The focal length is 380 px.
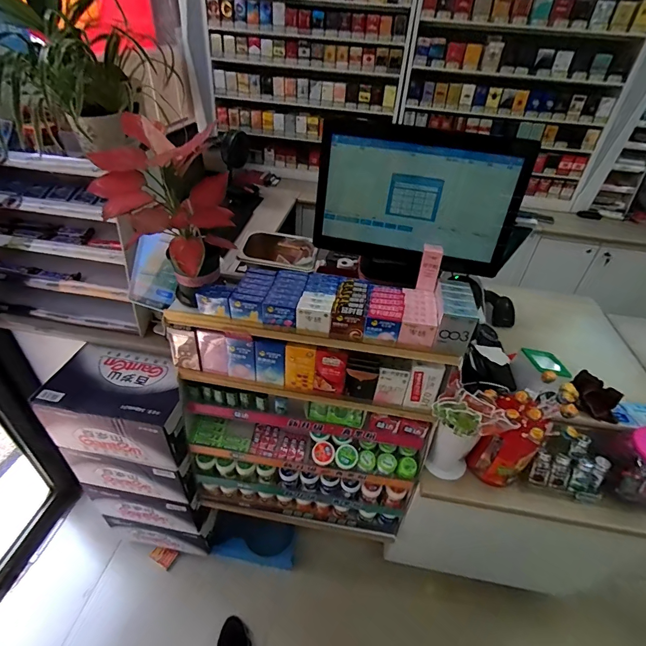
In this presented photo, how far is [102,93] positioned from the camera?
77.9 cm

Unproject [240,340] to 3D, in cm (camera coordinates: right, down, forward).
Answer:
(-17.2, 3.6, 78.2)

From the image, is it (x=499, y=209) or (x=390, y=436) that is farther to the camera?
(x=390, y=436)

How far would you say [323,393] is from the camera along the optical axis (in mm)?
835

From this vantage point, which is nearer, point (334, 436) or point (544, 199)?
point (334, 436)

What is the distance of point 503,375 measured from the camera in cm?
94.1

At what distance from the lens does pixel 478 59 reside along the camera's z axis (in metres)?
1.756

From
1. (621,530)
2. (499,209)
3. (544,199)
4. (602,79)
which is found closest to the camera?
(499,209)

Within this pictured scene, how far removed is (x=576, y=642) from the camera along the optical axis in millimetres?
1324

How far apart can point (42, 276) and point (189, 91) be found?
1465 millimetres

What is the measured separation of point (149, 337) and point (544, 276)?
1937mm

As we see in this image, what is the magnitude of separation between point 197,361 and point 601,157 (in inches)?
84.13

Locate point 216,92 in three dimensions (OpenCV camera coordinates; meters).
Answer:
(-0.561, -1.215, 1.989)

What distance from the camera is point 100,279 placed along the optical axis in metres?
1.001

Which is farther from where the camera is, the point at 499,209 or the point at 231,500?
the point at 231,500

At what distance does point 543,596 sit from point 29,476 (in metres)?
2.066

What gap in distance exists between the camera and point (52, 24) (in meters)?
0.688

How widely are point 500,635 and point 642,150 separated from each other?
7.756 ft

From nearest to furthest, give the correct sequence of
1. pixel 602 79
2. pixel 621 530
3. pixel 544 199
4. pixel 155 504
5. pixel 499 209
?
pixel 499 209 → pixel 621 530 → pixel 155 504 → pixel 602 79 → pixel 544 199

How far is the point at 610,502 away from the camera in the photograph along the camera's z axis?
0.859 metres

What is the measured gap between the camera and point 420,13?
1.677 meters

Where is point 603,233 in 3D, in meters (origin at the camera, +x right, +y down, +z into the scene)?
(1.491, -0.477, 2.002)

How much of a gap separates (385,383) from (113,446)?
0.702 m
